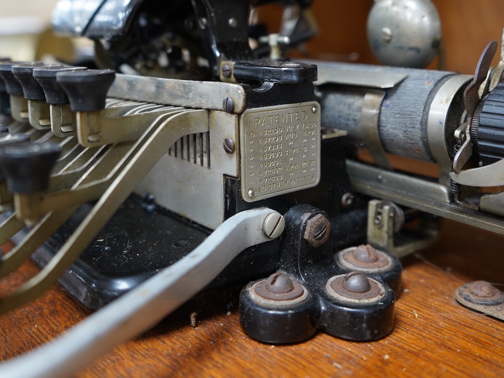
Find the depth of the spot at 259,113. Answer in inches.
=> 10.9
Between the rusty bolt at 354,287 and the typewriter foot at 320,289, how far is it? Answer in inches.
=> 0.5
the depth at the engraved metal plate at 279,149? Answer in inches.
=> 11.3
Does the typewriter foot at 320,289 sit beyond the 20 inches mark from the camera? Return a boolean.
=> False
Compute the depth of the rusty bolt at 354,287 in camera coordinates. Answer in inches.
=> 10.5
